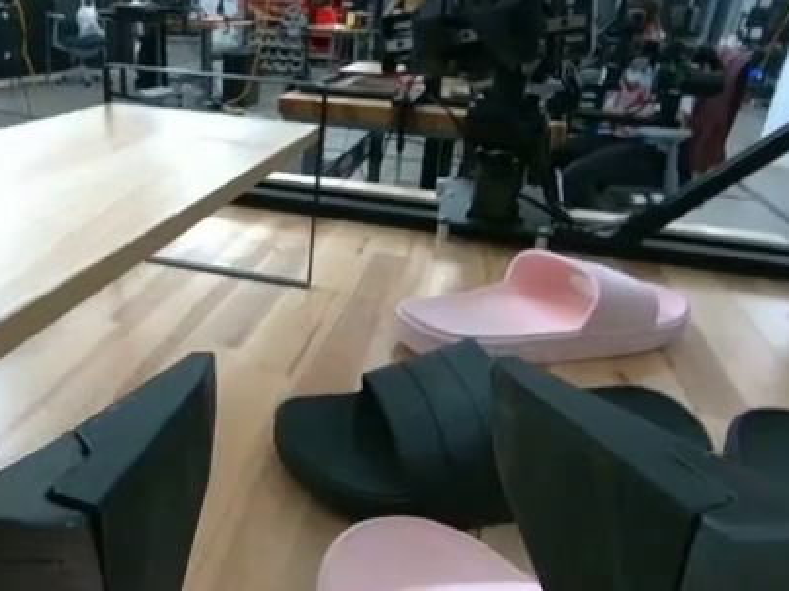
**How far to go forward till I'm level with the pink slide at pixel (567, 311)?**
356 mm.

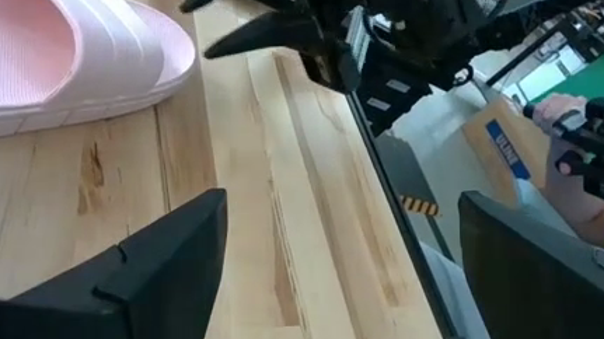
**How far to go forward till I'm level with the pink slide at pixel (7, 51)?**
144 mm.

